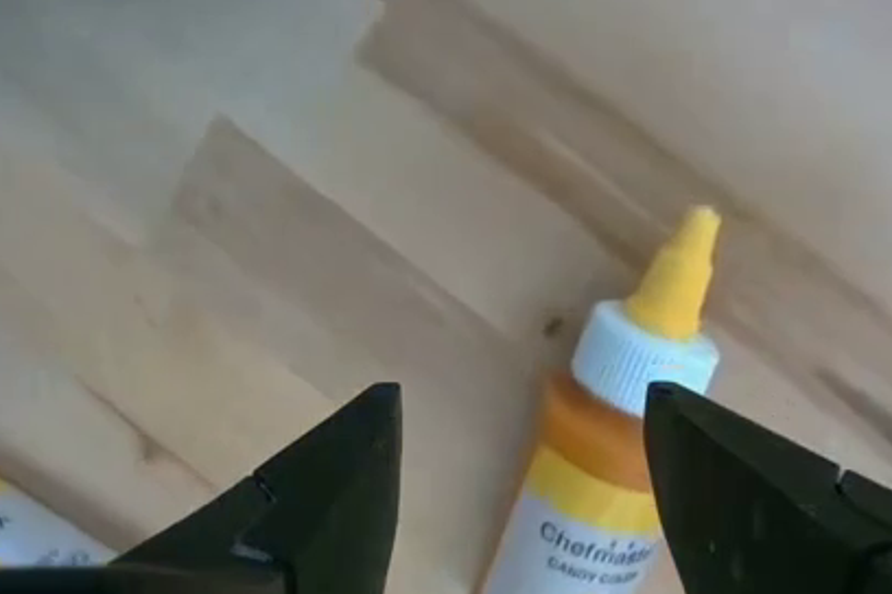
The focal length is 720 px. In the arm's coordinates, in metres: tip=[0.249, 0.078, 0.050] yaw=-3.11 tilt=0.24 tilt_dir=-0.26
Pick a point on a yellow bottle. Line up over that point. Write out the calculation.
Yellow bottle: at (589, 483)
Where the gripper would land: (578, 306)
Gap right in the picture ~ 0.006 m
Gap up in the picture ~ -0.026 m
Picture right, in the arm's axes = (cos(yaw), sin(yaw)) = (cos(-3.11), sin(-3.11)) = (-1.000, -0.032)
Picture up, in the arm's axes = (-sin(yaw), cos(yaw)) = (0.032, -1.000)
Move = gap right * picture right + gap up * picture up = 0.006 * (-1.000, -0.032) + (-0.026) * (0.032, -1.000) = (-0.007, 0.026) m
Goal = tip + move = (0.249, 0.078) + (-0.007, 0.026) = (0.242, 0.104) m
Length of the move = sqrt((-0.007)**2 + 0.026**2) = 0.027 m
Lined up before the move (within 0.02 m)? 0.027 >= 0.02, so no
